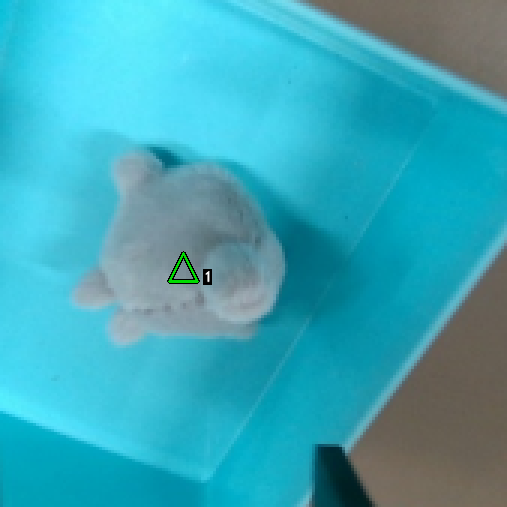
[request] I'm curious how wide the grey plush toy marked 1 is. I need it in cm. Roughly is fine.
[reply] I'd estimate 9 cm.
